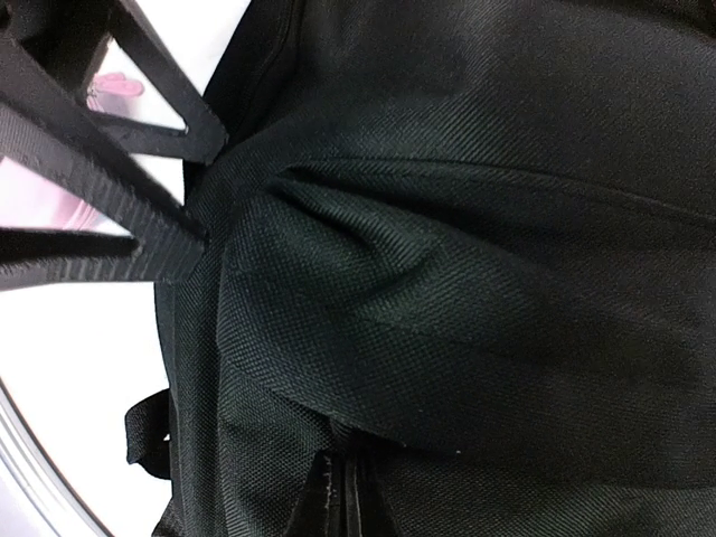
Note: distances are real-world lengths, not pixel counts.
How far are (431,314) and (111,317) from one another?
22.1 centimetres

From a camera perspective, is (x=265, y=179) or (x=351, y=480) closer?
(x=351, y=480)

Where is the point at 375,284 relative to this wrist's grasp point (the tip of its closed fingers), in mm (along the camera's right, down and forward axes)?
(4, -47, 1)

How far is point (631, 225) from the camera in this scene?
0.286 feet

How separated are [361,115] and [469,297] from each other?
0.197 ft

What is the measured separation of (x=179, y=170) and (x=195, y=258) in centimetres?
14.4

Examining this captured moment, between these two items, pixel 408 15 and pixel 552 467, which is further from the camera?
pixel 408 15

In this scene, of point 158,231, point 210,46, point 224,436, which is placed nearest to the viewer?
point 158,231

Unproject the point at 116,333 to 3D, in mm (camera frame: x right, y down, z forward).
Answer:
(-154, 43, 221)

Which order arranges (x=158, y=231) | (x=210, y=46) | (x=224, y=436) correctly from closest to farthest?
(x=158, y=231) < (x=224, y=436) < (x=210, y=46)

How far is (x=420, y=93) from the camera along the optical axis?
102 mm

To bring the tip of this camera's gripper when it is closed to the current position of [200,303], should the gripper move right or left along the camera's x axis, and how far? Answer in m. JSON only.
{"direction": "left", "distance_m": 0.053}

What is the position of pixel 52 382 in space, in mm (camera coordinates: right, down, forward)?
(-235, 89, 233)

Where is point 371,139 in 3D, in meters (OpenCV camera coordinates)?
(0.006, -0.036, 0.102)

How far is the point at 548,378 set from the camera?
3.31 inches

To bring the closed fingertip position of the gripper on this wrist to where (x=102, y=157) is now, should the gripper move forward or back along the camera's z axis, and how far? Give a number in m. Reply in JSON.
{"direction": "back", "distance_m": 0.035}

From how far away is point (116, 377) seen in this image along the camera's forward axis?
0.223m

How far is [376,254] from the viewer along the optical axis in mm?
95

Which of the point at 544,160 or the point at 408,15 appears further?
the point at 408,15

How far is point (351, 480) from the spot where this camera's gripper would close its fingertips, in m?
0.018

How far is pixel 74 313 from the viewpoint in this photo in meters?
0.225

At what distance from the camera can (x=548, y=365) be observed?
0.085 metres

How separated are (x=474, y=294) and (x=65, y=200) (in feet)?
0.704

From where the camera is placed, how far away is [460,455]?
3.36 inches

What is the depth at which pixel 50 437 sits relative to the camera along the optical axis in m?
0.238

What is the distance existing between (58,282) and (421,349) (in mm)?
88

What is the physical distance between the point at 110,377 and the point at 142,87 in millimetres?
197
